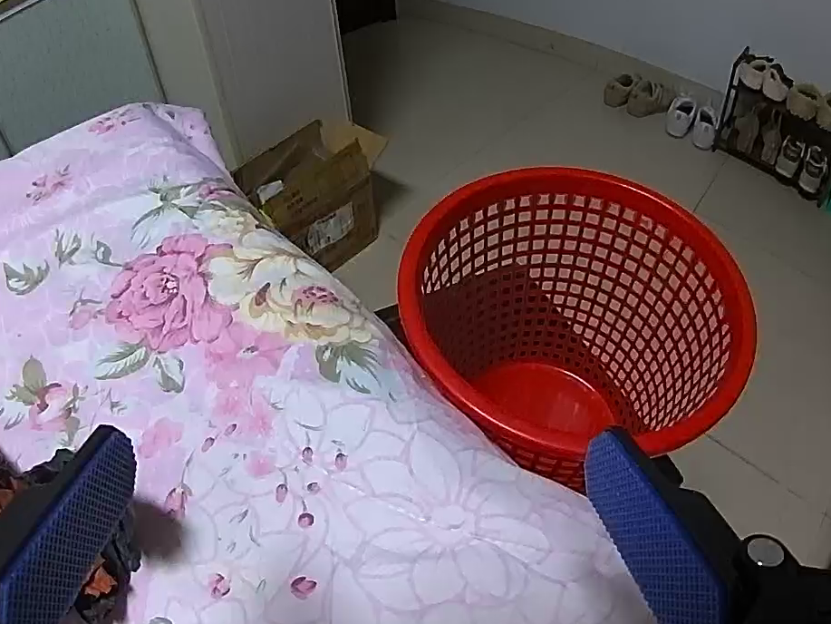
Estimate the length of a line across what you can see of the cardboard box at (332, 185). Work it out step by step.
Physical size: about 29.5 cm
Edges: (288, 137), (377, 233)
Size in the image = sqrt((377 - 288)^2 + (233 - 137)^2) = 131 px
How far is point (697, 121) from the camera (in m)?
1.44
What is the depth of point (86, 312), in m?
0.28
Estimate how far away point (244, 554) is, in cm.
18.8
